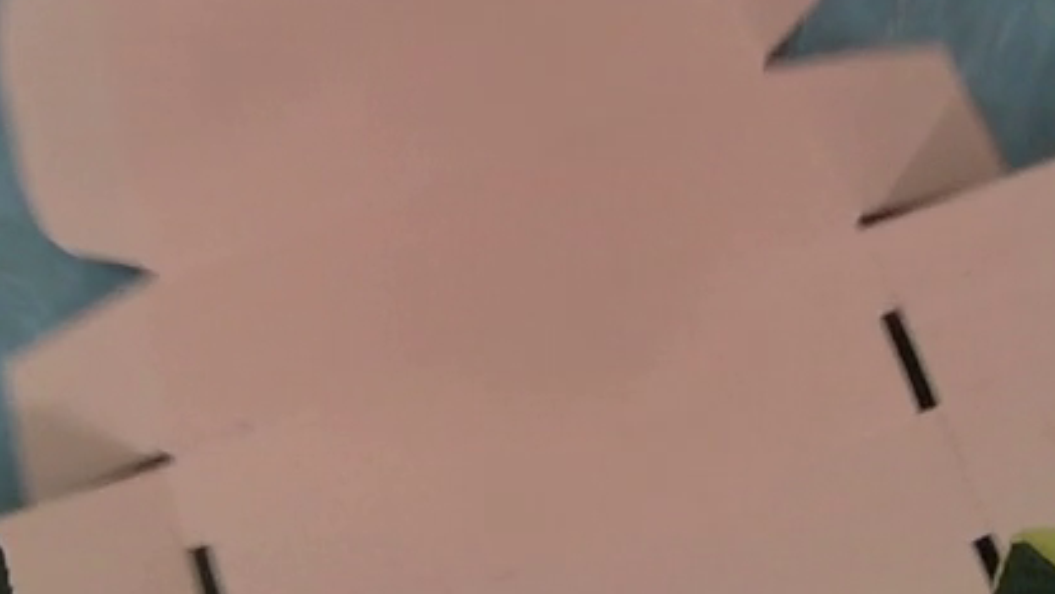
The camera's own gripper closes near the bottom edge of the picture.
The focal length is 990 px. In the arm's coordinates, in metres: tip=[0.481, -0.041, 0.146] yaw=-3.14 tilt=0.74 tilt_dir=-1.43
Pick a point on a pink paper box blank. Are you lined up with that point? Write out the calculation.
Pink paper box blank: at (511, 237)
Spot straight below the gripper: (564, 525)
Error right in the image ≈ -0.011 m
Error up in the image ≈ 0.057 m
Image right, in the arm's axes = (cos(yaw), sin(yaw)) = (cos(-3.14), sin(-3.14)) = (-1.000, -0.002)
Image up, in the arm's axes = (-sin(yaw), cos(yaw)) = (0.002, -1.000)
Move = error right × image right + error up × image up = -0.011 × (-1.000, -0.002) + 0.057 × (0.002, -1.000) = (0.011, -0.057) m
Target = tip + move = (0.481, -0.041) + (0.011, -0.057) = (0.492, -0.098) m
Distance to move = √(0.011² + (-0.057)²) = 0.058 m
Lined up (within 0.02 m)? 0.058 ≥ 0.02, so no
